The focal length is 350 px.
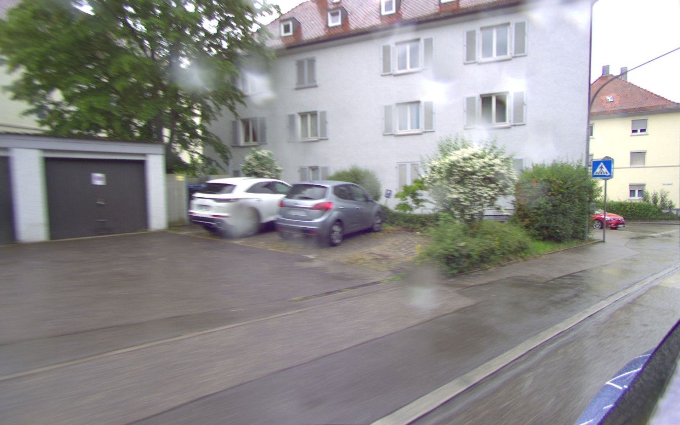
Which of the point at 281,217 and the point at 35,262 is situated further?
the point at 281,217

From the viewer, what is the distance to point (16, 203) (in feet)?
28.4

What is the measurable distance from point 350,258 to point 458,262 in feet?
7.21

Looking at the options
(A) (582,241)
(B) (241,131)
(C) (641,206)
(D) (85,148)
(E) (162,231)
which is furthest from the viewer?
(C) (641,206)

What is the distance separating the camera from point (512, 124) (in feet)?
48.7

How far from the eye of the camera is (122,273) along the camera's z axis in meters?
5.79

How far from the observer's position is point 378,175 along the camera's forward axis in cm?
1395

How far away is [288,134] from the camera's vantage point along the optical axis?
61.7ft

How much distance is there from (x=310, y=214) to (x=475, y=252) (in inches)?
151

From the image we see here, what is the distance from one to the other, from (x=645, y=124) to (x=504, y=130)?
1017 inches

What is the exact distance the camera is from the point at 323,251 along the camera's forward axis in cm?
818

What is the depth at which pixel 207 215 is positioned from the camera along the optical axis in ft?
30.9

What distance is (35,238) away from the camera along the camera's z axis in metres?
8.94

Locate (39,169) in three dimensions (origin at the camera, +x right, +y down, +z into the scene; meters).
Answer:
(-7.54, -0.96, 8.97)

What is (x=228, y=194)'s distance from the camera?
9460 millimetres

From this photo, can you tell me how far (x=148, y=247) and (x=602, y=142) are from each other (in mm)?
38290

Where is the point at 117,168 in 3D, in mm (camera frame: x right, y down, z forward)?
(-6391, -1143, 10300)

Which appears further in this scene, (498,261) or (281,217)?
(281,217)

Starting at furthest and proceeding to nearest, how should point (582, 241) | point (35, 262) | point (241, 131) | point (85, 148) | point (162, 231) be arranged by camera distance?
point (241, 131)
point (582, 241)
point (162, 231)
point (85, 148)
point (35, 262)

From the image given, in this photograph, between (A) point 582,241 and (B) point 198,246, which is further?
(A) point 582,241

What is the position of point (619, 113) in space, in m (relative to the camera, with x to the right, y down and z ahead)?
(25.41, -8.20, 31.40)

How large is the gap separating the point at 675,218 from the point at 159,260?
3732cm

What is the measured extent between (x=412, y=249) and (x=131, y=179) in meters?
8.43
